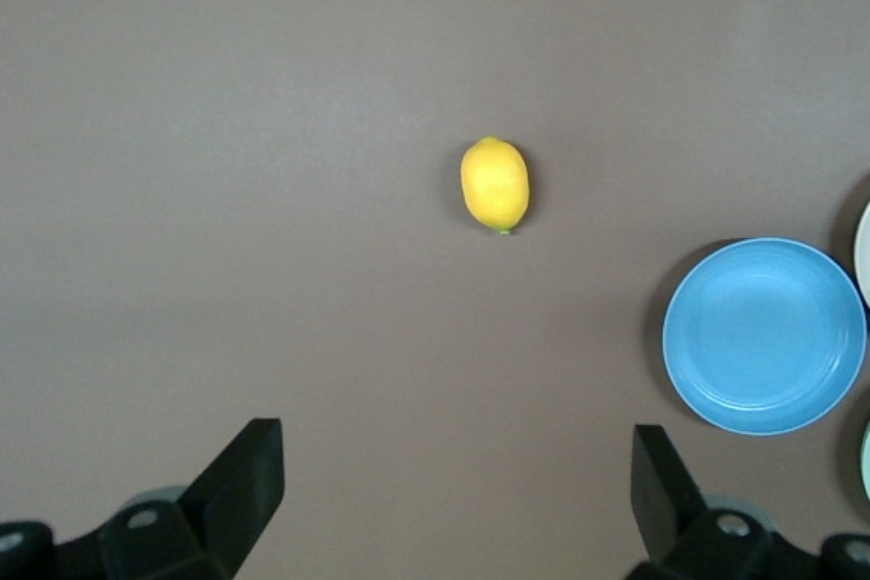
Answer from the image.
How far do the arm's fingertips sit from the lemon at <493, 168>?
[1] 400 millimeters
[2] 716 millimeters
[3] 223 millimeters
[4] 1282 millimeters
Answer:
[1]
